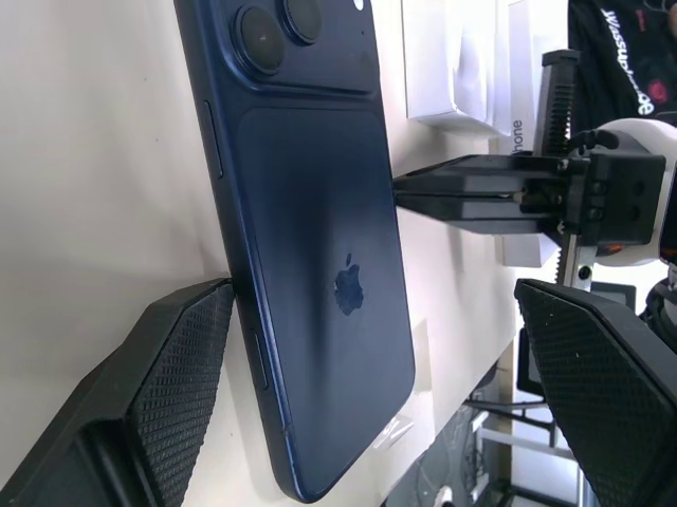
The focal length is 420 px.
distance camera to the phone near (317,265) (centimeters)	11.4
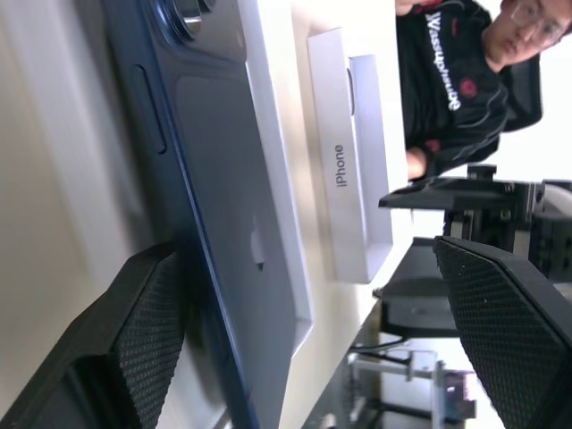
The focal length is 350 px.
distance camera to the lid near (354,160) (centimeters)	26.4
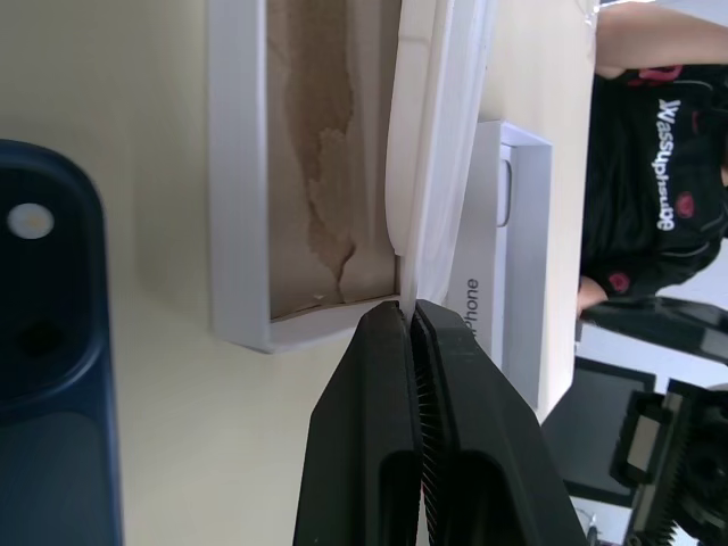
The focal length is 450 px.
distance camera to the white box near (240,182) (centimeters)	11.7
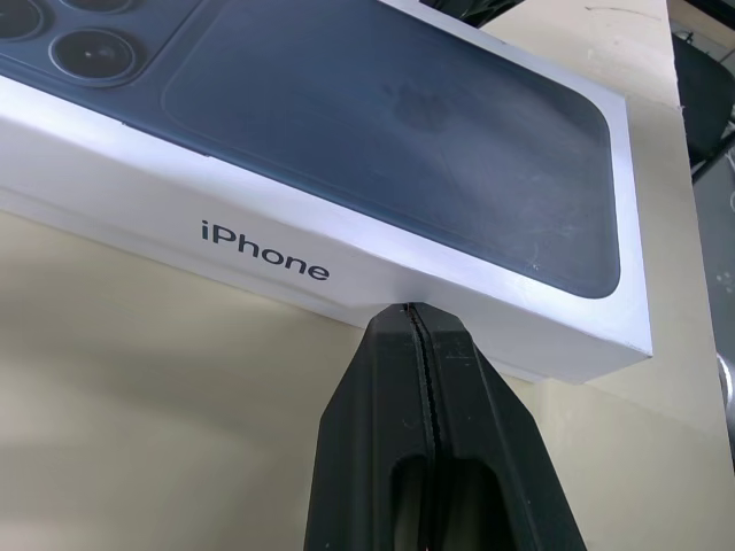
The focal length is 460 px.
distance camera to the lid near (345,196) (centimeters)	8.8
